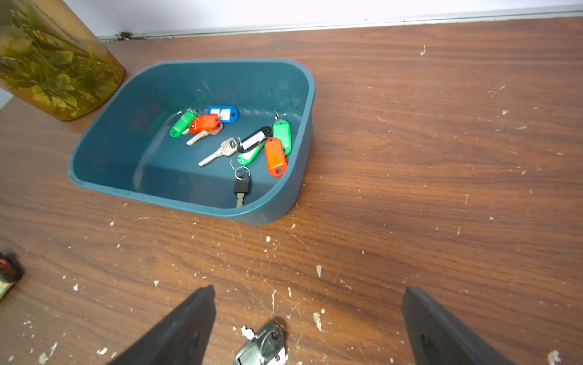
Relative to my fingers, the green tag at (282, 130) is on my left.
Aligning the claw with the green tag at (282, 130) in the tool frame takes 2.2cm left and 2.8cm up.
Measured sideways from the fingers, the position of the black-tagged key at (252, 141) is 6.0cm left.
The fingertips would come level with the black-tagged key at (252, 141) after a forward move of 19.0cm.
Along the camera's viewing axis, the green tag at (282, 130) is 25.8cm out.
